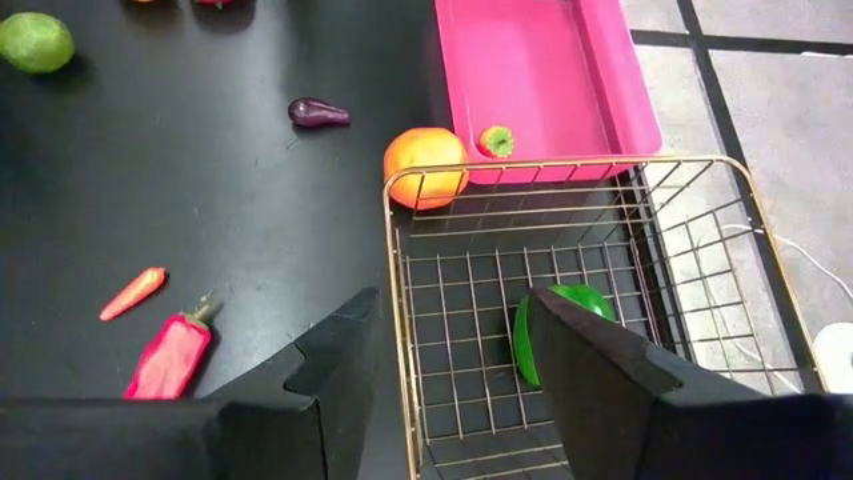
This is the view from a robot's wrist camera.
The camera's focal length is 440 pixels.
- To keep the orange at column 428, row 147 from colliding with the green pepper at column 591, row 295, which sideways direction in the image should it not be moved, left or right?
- Right
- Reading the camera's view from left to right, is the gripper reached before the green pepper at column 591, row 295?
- Yes
